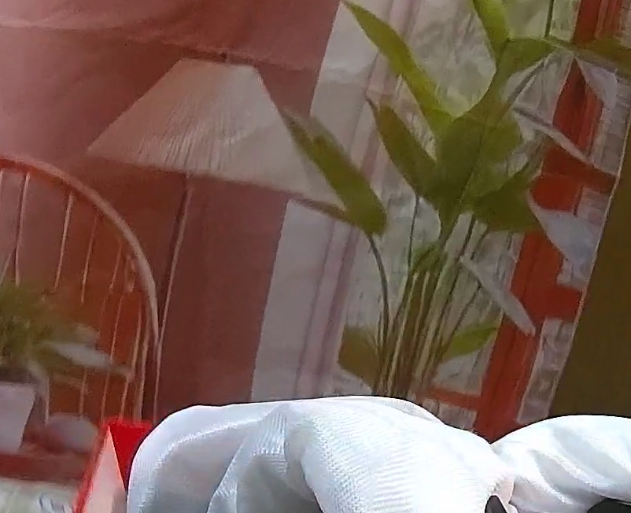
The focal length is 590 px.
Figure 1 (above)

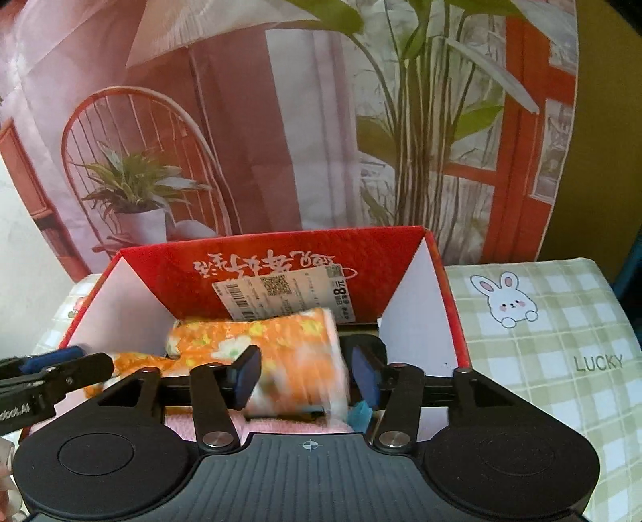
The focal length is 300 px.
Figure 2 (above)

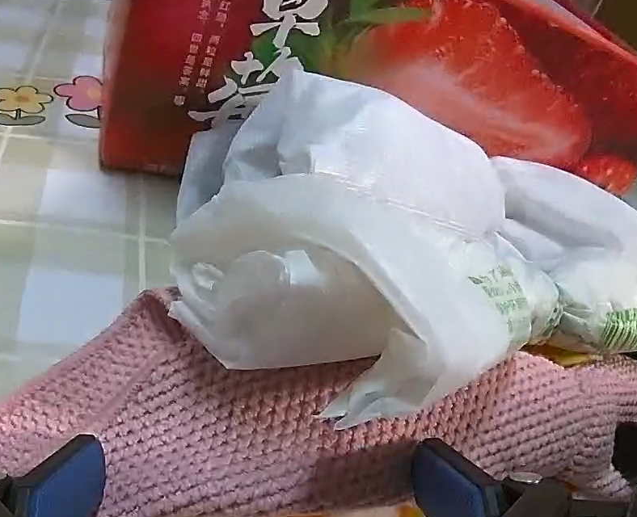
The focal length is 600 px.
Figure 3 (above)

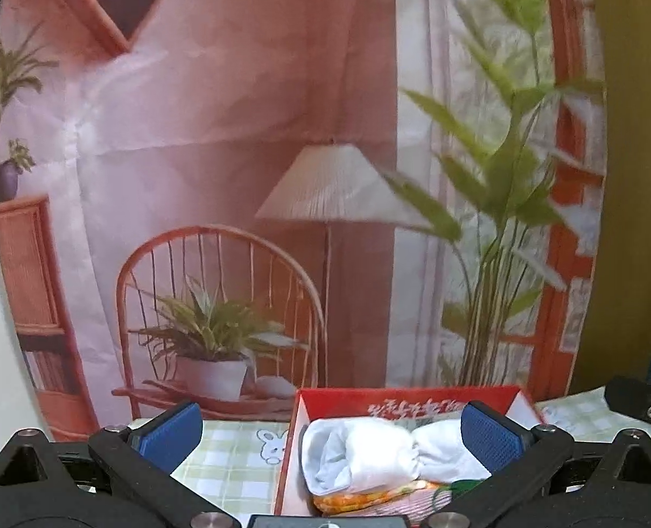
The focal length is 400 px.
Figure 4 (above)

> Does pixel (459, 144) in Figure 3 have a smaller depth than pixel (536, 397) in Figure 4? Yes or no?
Yes
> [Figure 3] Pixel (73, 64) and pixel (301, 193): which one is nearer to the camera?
Pixel (301, 193)
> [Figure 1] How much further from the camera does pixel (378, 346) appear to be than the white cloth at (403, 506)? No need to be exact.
0.53 metres
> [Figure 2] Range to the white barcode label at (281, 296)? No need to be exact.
0.29 metres
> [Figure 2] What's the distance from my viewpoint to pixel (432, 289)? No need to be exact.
0.20 metres
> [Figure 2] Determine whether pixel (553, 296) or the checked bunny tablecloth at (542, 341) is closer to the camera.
The checked bunny tablecloth at (542, 341)
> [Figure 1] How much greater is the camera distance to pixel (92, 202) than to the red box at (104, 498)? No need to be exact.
0.24 metres
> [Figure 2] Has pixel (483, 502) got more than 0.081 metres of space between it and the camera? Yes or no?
No
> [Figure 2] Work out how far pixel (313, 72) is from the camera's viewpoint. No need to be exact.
0.30 metres
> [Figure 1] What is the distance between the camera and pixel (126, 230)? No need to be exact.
0.59 metres
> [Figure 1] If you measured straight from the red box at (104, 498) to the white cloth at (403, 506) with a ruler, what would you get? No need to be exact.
0.29 metres
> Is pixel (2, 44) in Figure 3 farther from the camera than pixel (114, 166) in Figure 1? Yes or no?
No
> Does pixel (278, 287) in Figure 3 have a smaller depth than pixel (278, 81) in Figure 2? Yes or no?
Yes
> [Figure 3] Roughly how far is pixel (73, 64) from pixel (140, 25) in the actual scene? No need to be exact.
0.12 metres
